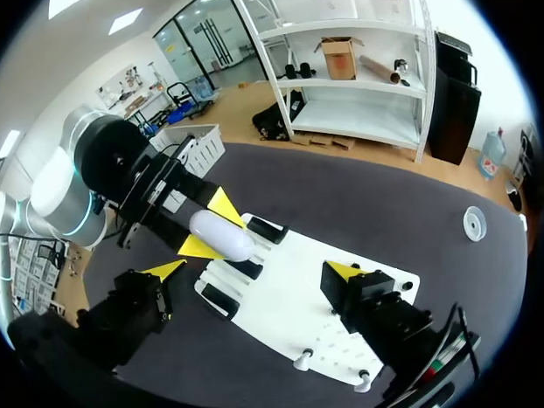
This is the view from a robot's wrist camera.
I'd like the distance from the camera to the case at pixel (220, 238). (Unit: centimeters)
12.5 cm
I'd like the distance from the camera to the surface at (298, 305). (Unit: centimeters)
20.8 cm
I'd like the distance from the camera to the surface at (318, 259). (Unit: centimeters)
23.6 cm
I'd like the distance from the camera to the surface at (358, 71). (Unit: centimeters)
96.9 cm
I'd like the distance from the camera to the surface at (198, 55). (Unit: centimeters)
270.4 cm
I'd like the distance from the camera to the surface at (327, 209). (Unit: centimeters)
28.3 cm
